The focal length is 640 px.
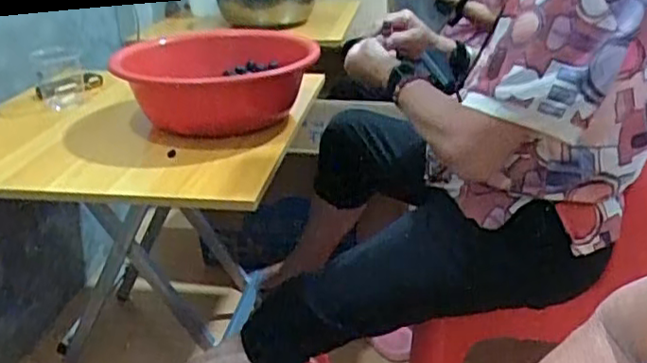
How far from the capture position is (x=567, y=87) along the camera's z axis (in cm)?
77.4

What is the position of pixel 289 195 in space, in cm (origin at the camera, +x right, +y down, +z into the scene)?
(-7.0, 2.9, 135.0)

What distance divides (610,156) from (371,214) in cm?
56.7

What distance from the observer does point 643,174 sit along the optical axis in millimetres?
900

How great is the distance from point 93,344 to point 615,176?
1.037 m

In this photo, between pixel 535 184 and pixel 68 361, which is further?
pixel 68 361

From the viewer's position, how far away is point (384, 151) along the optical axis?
115.4 cm

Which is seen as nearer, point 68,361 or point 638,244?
point 638,244

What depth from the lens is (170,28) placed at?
5.911ft

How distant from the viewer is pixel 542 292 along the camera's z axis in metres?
0.955

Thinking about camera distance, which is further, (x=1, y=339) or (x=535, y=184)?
(x=1, y=339)

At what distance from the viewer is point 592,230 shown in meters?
0.882

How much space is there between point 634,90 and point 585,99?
0.259 feet

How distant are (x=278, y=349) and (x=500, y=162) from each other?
0.450m

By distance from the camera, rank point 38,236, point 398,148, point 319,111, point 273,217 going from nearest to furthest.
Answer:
1. point 398,148
2. point 38,236
3. point 273,217
4. point 319,111

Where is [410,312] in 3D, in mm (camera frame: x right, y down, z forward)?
(134, 201, 987)

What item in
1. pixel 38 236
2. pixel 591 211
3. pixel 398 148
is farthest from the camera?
pixel 38 236

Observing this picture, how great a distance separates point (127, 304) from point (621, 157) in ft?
3.361

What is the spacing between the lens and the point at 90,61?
1.404 m

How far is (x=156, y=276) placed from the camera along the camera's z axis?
1.144 metres

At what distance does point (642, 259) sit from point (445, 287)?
13.05 inches

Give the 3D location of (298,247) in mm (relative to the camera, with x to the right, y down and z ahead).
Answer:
(-58, 152, 1486)

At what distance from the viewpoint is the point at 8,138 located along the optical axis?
117.4cm
